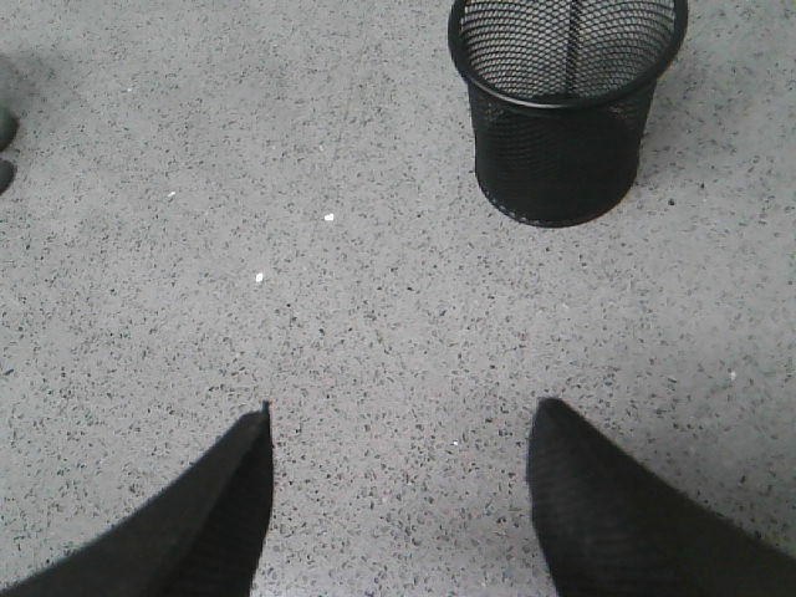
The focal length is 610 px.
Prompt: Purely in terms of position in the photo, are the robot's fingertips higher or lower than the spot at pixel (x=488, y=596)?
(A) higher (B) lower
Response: A

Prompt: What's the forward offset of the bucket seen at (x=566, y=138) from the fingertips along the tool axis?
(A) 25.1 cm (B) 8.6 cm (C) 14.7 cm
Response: C

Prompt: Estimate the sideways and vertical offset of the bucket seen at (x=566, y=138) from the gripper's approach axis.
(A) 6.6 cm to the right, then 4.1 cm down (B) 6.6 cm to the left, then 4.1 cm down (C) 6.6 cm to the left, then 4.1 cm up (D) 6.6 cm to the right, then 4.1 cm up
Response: D

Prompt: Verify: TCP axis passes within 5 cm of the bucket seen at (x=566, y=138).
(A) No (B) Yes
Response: A

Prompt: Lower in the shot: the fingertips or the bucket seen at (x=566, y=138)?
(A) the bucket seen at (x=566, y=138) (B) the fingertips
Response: B

